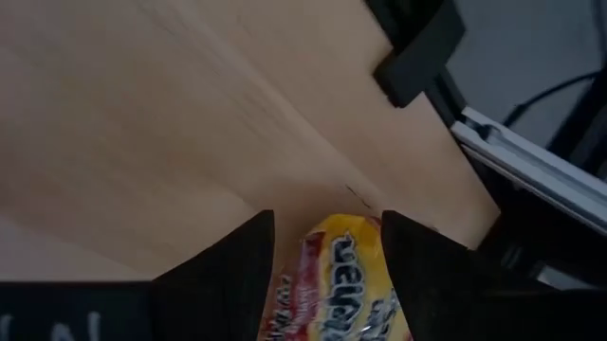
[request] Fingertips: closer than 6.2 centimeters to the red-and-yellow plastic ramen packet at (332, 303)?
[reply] Yes
